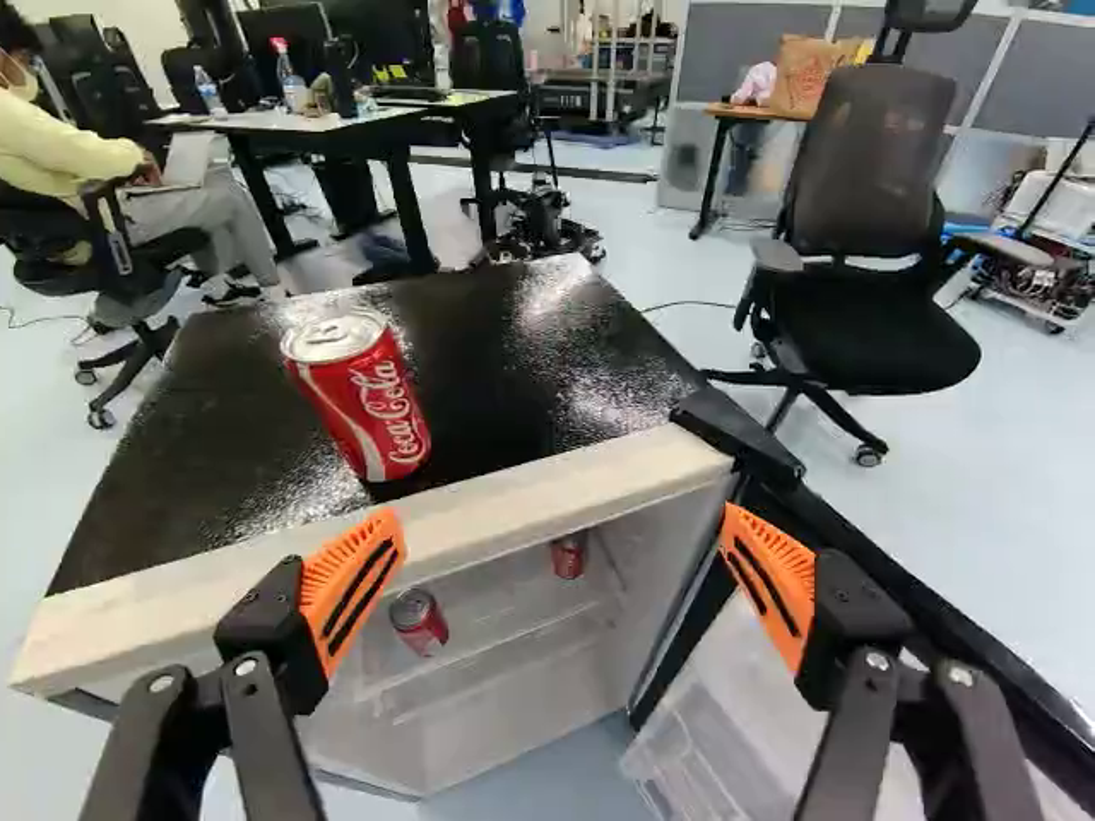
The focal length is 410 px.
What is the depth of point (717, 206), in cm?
305.8
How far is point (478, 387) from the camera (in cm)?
34.6
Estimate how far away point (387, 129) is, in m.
1.453
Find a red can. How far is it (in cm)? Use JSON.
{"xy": [344, 360], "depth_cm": 20.6}
